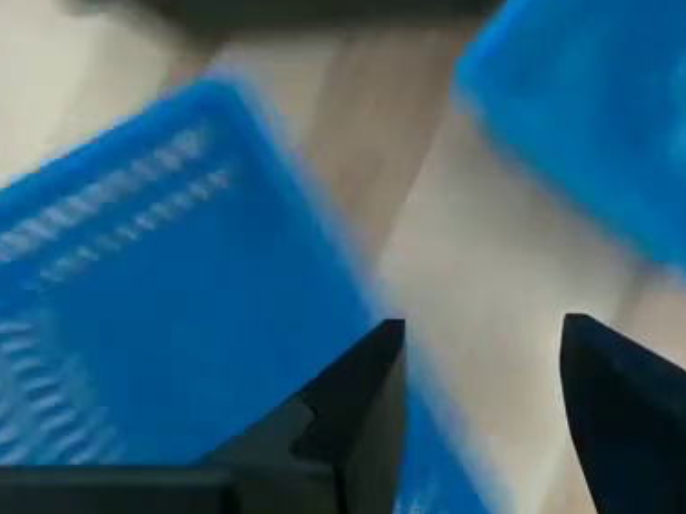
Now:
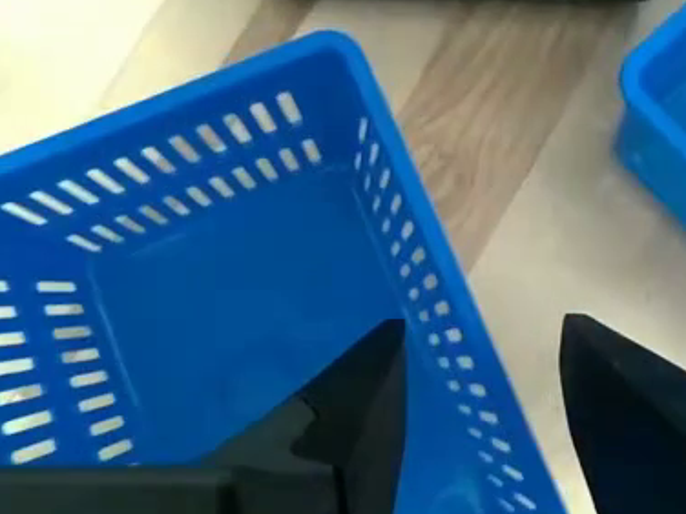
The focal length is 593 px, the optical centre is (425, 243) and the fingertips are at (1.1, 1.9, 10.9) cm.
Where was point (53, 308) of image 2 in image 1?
[18, 345]
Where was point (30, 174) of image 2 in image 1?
out of view
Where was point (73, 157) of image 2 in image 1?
[13, 209]
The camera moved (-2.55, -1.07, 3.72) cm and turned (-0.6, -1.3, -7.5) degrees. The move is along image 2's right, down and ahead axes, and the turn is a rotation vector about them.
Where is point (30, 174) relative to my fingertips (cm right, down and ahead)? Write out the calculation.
Match in image 1: out of view, so can't triangulate
Depth by eye ≈ 13.0 cm
Right of the camera = (x − centre x) × depth / focal length = (30 − 425) × 13.0 / 593 = -8.7 cm
Down from the camera = (y − centre y) × depth / focal length = (174 − 243) × 13.0 / 593 = -1.5 cm
From the fingertips = (right, down, depth) − fingertips = (-8.7, -1.5, 13.0) − (1.1, 1.9, 10.9) = (-9.8, -3.4, 2.1) cm
Would closing now pinch that exact spot? no
